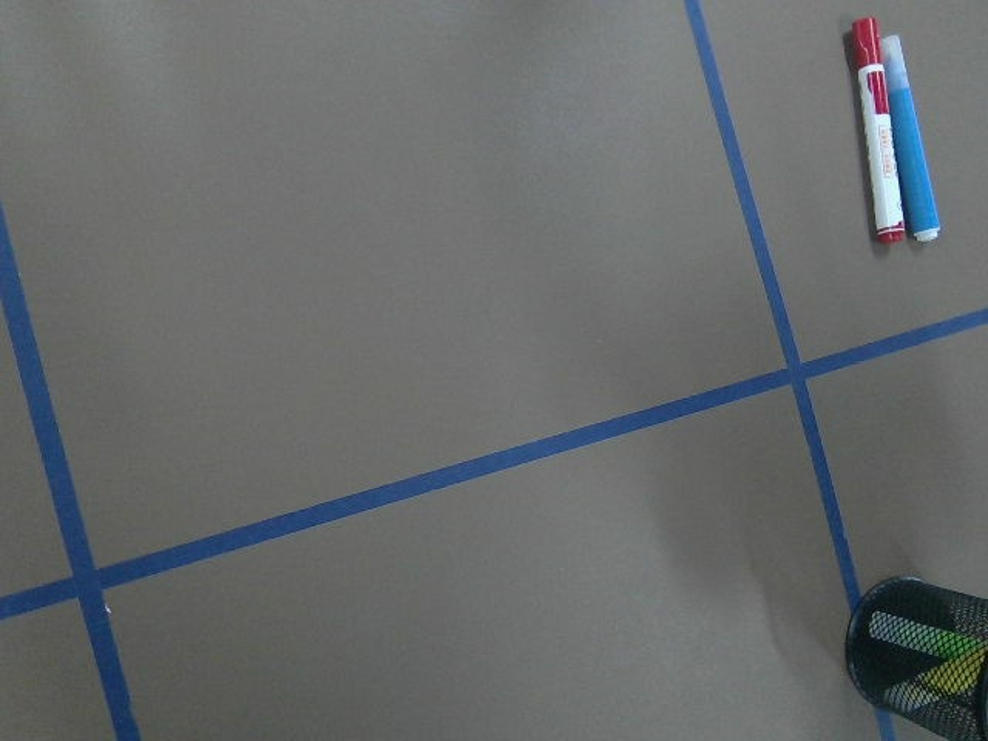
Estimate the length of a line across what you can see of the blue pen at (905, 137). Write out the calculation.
True size ~ 13.4 cm
Edge pixels: (885, 37), (926, 239)
Size in the image = sqrt((926 - 885)**2 + (239 - 37)**2) = 206 px
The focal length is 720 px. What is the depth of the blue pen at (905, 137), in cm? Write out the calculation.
Depth = focal length * true size / size in the image = 720 * 13.4 / 206 = 46.8 cm
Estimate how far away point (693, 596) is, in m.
0.41
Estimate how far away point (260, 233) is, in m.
0.37
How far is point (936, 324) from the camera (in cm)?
46.6
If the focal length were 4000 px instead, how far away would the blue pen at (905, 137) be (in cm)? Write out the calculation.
Depth = focal length * true size / size in the image = 4000 * 13.4 / 206 = 260.2 cm
